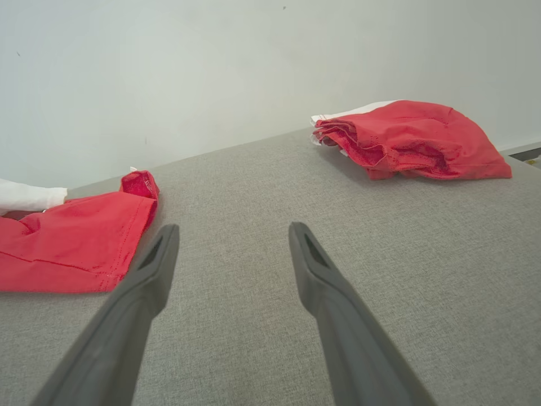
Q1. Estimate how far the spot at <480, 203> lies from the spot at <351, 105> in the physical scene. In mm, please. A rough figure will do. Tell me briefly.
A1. The spot at <480, 203> lies at a distance from the spot at <351, 105> of about 504 millimeters.

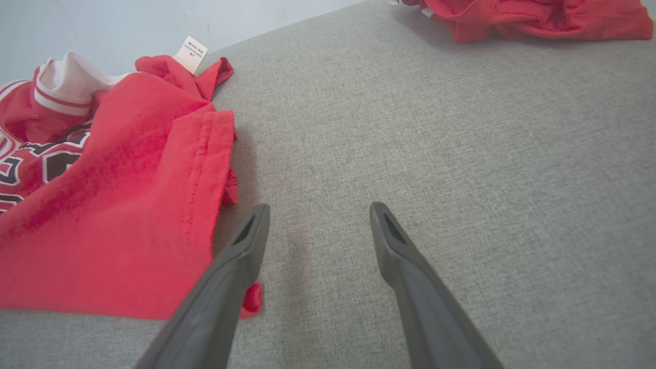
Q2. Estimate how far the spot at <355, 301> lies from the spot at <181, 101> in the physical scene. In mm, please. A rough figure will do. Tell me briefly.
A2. The spot at <355, 301> lies at a distance from the spot at <181, 101> of about 178 millimeters.

